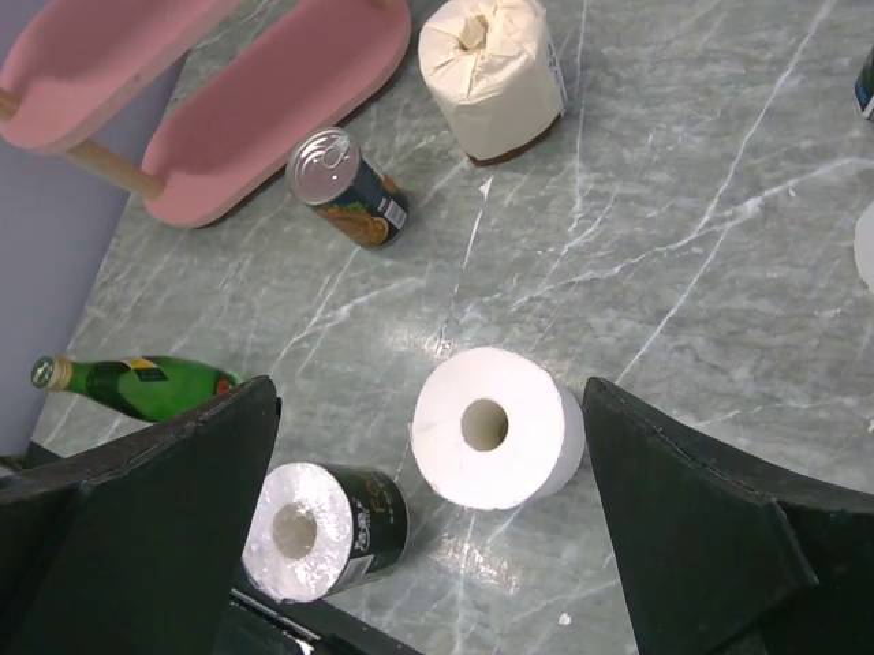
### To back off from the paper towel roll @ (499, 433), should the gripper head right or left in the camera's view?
left

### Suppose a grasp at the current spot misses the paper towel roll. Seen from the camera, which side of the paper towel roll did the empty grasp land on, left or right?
left

